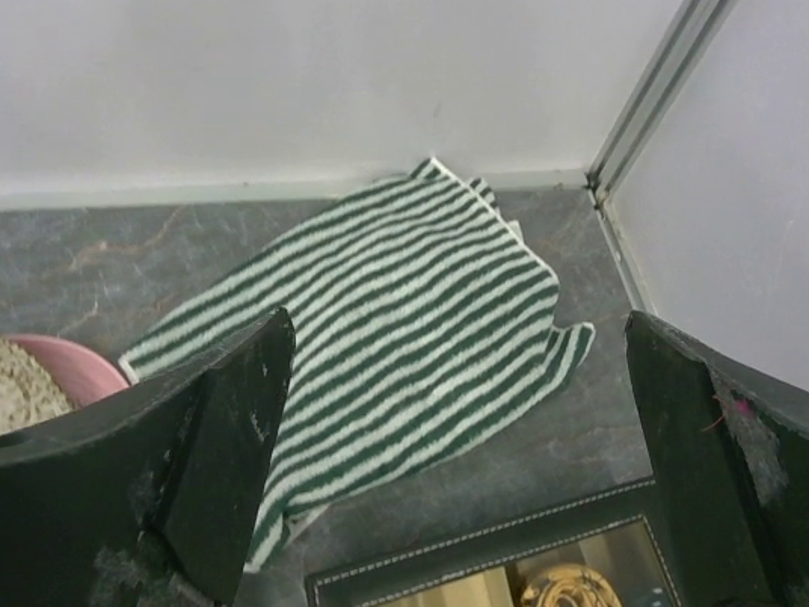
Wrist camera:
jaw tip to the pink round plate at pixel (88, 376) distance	15.7 in
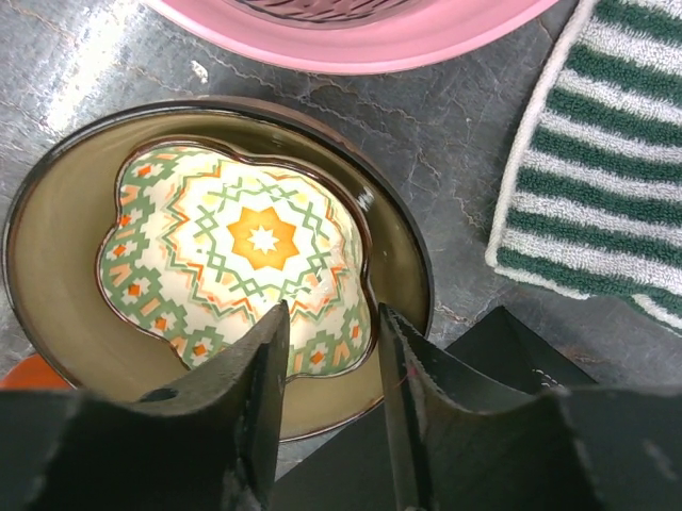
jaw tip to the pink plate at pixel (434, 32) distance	3.8 in
